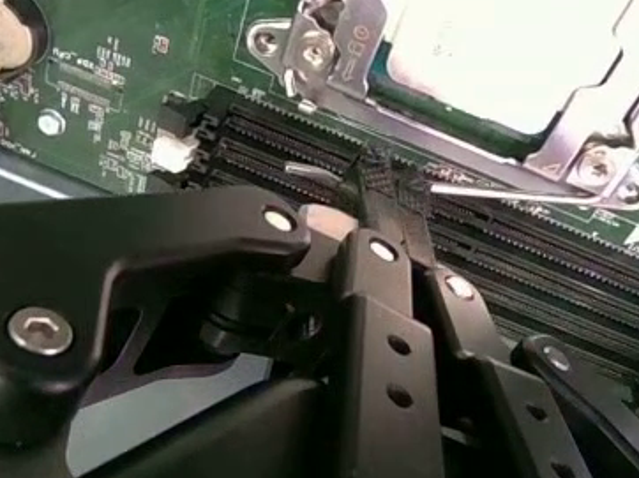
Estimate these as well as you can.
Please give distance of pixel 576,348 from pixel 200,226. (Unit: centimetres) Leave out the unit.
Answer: 13.3
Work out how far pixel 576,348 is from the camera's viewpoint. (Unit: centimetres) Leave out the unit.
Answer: 19.4
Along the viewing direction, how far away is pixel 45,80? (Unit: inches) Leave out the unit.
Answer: 7.4
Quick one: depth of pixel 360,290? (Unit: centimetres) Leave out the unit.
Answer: 10.3
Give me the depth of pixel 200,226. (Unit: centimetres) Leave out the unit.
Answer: 10.0
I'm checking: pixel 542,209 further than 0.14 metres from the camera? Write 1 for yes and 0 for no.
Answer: 1
